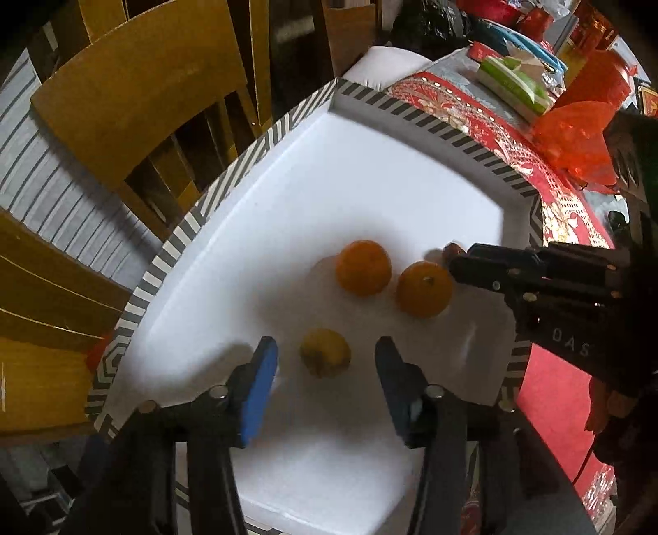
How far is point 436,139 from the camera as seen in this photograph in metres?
0.193

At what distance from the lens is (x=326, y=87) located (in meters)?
0.176

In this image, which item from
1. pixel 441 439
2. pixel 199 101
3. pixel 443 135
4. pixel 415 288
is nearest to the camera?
pixel 441 439

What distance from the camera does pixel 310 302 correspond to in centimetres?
15.3

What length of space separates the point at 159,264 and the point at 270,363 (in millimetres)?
82

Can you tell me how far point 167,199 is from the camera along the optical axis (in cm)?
53.1

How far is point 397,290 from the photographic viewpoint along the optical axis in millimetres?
147

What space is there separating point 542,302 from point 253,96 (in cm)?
76.9

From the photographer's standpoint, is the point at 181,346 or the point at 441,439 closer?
the point at 441,439

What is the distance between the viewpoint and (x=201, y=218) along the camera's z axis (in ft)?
0.445

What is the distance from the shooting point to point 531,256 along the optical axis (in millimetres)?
120

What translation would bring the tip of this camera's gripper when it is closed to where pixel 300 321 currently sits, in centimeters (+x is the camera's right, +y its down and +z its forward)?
(-1.6, -0.8, 1.8)

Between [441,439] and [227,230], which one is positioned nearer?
[441,439]

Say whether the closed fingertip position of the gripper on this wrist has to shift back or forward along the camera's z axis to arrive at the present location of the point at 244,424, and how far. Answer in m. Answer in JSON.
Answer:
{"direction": "back", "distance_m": 0.066}

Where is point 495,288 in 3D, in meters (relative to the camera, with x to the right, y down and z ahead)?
(0.092, 0.006, 0.116)

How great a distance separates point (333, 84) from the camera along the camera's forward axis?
18.2 cm

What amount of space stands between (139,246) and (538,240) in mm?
766

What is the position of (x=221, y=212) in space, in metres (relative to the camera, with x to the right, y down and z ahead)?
(-0.070, -0.043, 0.154)

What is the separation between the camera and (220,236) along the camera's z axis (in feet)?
0.525

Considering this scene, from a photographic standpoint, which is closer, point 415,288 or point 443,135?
point 415,288

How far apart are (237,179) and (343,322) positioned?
11.4 cm

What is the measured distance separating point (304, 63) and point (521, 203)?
2.319 ft

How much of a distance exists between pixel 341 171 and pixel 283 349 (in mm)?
138

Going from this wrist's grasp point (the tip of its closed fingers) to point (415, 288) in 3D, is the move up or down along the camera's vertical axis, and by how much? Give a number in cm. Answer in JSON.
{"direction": "up", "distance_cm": 2.9}

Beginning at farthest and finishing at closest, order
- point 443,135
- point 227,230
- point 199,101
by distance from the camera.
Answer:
point 199,101 → point 443,135 → point 227,230

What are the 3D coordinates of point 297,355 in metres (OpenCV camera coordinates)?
(-0.017, 0.046, 0.142)

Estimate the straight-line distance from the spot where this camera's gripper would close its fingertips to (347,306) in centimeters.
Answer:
3.2
